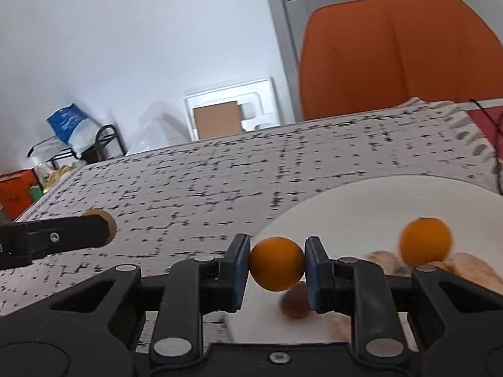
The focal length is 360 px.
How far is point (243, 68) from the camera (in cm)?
172.9
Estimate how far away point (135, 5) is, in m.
1.619
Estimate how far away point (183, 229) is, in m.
0.348
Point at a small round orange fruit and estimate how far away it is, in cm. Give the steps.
Position in the image: (275, 264)
Edges: (276, 237), (276, 291)
Apparent size = 291 - 237 = 54 px
Actual size: about 1.9 cm
Distance from the camera = focal length * actual size / apparent size = 360 * 1.9 / 54 = 12.7 cm
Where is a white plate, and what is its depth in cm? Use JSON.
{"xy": [356, 218], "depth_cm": 27.7}
